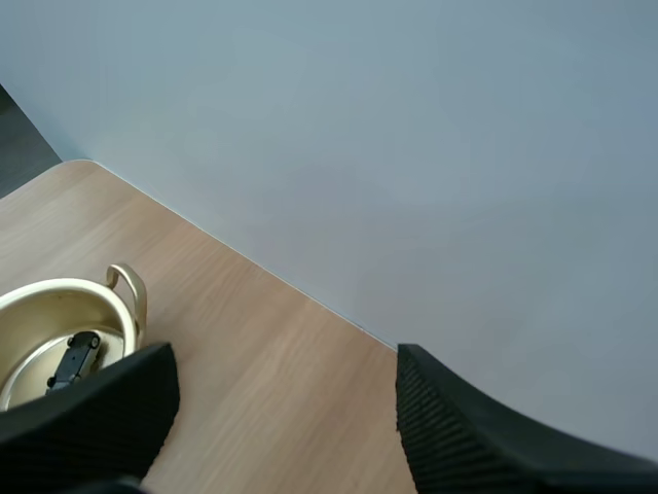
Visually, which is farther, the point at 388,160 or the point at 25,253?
the point at 25,253

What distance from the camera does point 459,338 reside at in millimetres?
303

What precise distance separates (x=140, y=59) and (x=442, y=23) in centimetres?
23.4

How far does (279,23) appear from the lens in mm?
190

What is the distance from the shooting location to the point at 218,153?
32.0 cm

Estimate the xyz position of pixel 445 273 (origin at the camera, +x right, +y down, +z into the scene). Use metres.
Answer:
(0.073, 0.014, 0.255)

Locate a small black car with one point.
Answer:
[75,358]

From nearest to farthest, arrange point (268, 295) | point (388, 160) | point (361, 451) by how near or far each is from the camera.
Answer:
point (388, 160)
point (361, 451)
point (268, 295)

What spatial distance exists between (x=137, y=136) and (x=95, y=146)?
0.504 feet

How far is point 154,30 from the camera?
0.824 feet

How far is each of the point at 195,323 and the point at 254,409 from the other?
0.363 feet

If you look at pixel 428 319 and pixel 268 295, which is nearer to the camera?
pixel 428 319

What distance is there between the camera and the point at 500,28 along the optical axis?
13.6 centimetres

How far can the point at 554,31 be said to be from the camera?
0.420 feet

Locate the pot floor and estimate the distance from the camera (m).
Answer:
(43,362), 0.366 m

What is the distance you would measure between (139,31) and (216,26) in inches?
3.24

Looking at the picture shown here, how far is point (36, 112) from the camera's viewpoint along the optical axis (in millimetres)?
555

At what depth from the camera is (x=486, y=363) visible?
30.4 centimetres

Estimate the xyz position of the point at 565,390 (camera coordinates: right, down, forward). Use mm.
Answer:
(158, 94, 266)
